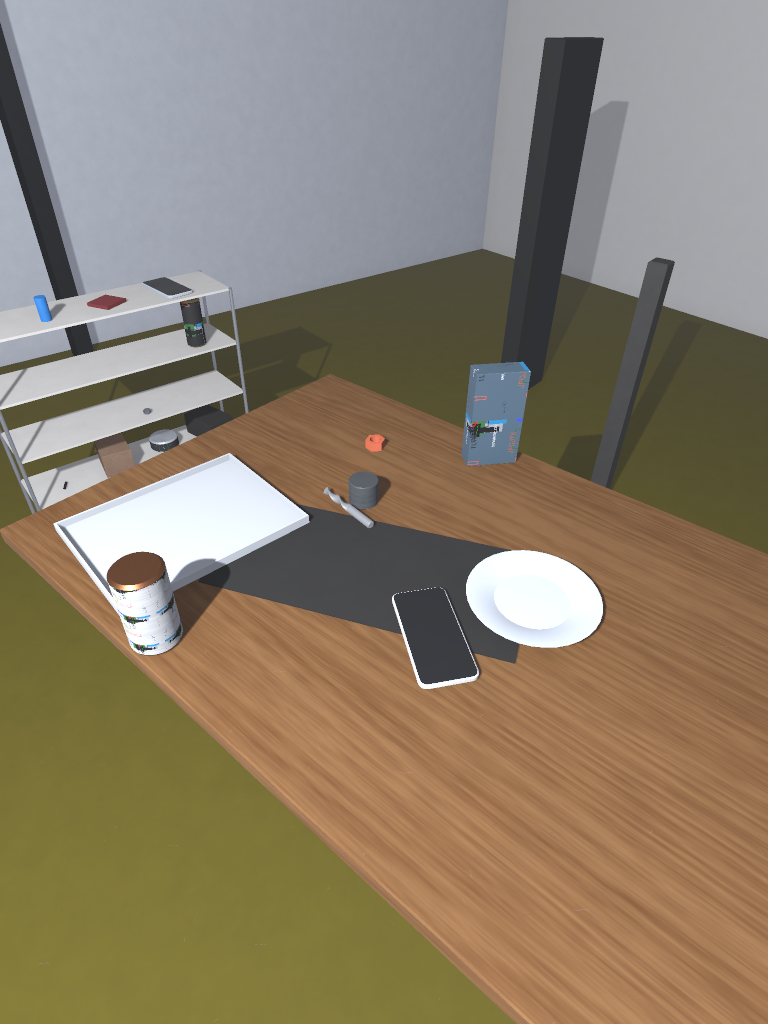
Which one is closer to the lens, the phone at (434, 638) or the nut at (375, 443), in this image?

The phone.

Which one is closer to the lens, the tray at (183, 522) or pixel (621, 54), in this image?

The tray at (183, 522).

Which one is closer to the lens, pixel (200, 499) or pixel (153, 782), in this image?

Pixel (200, 499).

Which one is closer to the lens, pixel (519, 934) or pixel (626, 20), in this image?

Pixel (519, 934).

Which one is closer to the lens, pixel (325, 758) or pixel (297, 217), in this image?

Pixel (325, 758).

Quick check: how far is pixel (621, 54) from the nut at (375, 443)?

366.8 cm.

